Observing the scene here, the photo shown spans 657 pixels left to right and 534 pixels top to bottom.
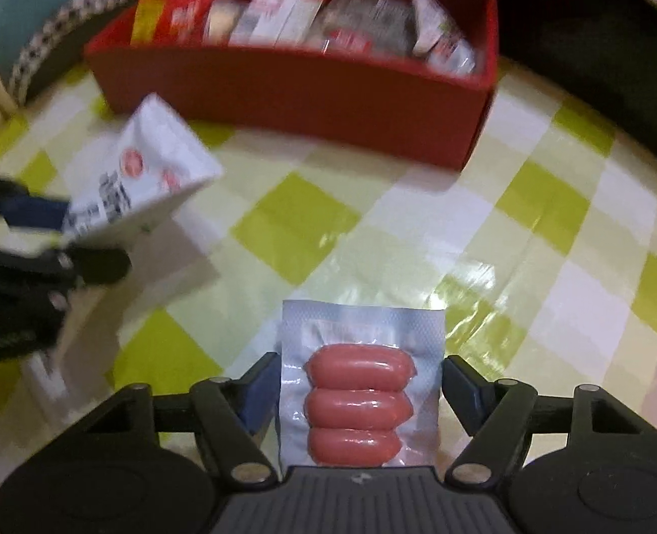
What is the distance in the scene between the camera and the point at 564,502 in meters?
0.041

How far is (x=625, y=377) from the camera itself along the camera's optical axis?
16.0cm

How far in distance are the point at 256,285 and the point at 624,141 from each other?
31.6 centimetres

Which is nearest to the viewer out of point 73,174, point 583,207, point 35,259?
point 35,259

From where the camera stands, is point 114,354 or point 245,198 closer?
point 114,354

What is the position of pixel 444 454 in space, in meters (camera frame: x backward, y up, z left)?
(-0.154, -0.087, -0.053)

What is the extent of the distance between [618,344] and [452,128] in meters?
0.160

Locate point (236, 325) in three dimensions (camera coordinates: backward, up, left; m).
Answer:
(-0.189, -0.030, 0.048)

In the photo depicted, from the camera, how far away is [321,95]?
0.201m

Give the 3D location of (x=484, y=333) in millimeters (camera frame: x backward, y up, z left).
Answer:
(-178, -34, -79)

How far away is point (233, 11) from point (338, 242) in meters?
0.229

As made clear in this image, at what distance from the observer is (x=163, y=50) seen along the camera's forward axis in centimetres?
19.4

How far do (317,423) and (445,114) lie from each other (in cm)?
16.4

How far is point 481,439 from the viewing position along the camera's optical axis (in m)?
0.064

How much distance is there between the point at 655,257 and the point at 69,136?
47.7 centimetres

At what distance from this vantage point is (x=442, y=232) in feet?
0.670

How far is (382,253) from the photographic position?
20.1cm

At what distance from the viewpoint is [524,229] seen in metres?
0.202

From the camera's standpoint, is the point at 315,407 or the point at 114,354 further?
the point at 114,354

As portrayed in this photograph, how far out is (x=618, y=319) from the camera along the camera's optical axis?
17.4 centimetres

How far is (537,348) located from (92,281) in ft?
0.716

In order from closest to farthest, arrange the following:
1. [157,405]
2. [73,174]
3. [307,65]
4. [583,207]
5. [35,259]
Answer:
1. [157,405]
2. [35,259]
3. [307,65]
4. [583,207]
5. [73,174]

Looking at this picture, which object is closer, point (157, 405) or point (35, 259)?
point (157, 405)
